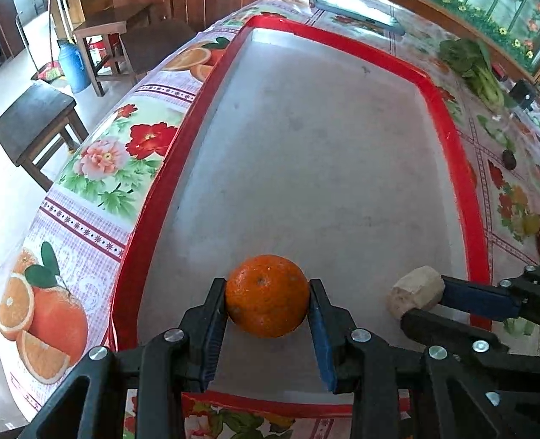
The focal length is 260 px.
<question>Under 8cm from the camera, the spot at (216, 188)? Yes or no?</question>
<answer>no</answer>
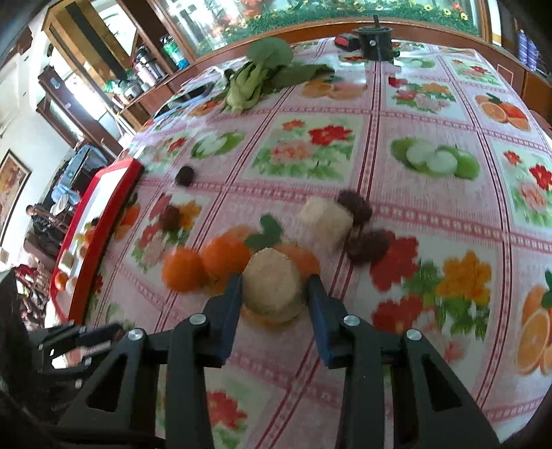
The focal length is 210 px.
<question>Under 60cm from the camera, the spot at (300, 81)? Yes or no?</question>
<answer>yes</answer>
